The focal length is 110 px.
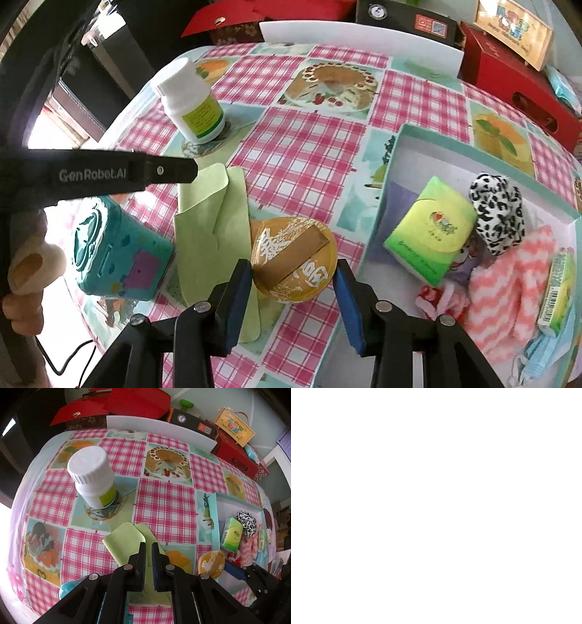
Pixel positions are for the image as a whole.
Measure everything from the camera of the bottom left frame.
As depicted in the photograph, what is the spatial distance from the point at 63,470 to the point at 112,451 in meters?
0.128

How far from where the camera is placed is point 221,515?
22.6 cm

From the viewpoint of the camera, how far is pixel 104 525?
7.22 inches

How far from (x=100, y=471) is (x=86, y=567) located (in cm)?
15.5

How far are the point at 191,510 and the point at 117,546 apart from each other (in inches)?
6.31

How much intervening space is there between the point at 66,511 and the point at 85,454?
12.7cm

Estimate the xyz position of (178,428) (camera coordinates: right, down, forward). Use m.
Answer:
(0.105, -0.292, 0.277)

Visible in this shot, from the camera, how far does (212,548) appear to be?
19.4 centimetres

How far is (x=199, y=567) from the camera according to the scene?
13.3 centimetres

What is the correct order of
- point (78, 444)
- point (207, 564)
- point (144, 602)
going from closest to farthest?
point (207, 564) < point (144, 602) < point (78, 444)

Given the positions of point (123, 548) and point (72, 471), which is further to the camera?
point (123, 548)

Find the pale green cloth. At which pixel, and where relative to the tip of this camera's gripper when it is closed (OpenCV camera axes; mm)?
(125, 544), offset (-35, 11, 46)

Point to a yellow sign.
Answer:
[234,427]

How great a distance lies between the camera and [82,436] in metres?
0.233

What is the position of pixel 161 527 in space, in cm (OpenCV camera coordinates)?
(2.5, 2.1, 19.8)

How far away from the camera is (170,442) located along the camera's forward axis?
0.270 meters

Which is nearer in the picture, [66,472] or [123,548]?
[123,548]

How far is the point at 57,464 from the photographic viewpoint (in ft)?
0.635

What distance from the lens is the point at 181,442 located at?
281 millimetres
